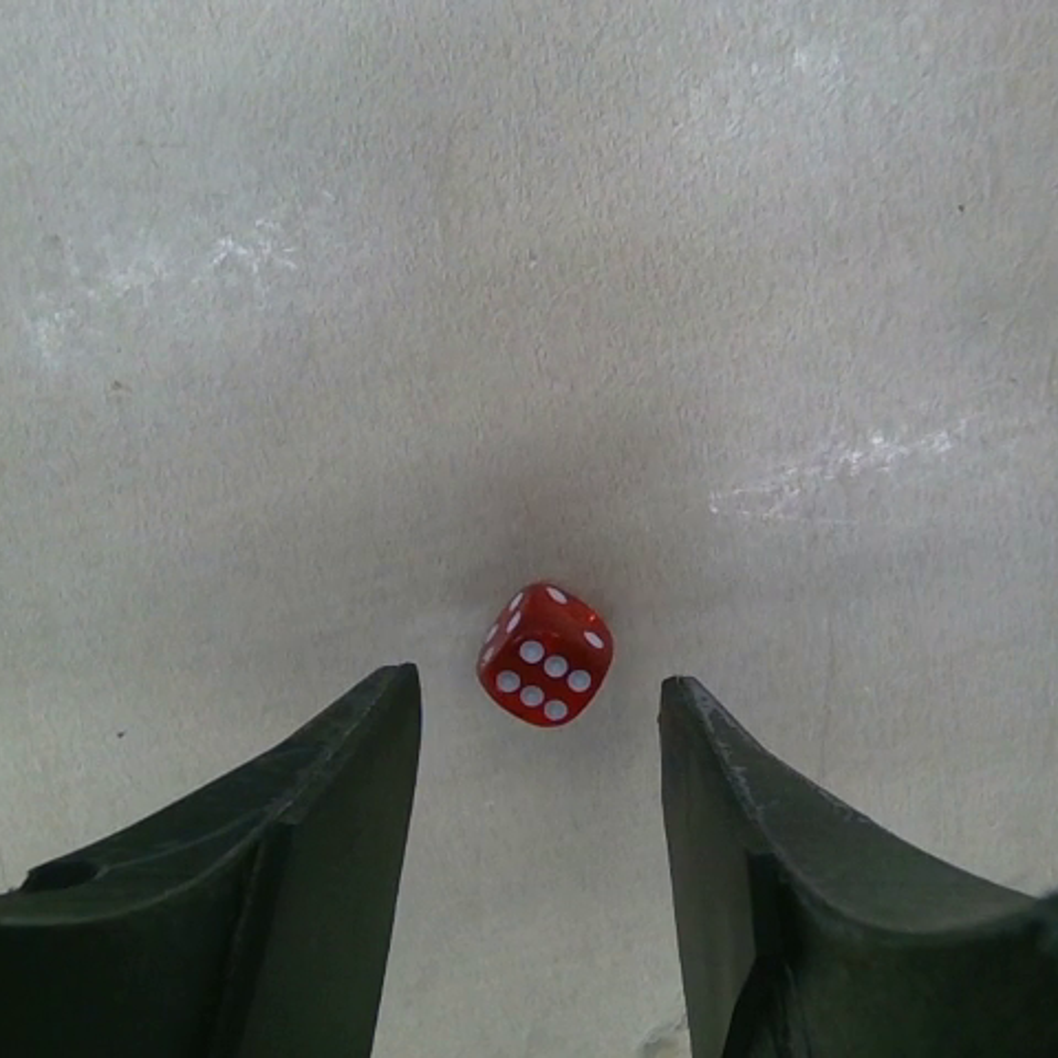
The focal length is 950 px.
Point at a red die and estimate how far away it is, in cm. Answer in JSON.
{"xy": [543, 662], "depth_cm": 15.5}
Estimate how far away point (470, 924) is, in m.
0.197
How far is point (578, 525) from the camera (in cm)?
16.4
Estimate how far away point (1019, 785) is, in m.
0.185
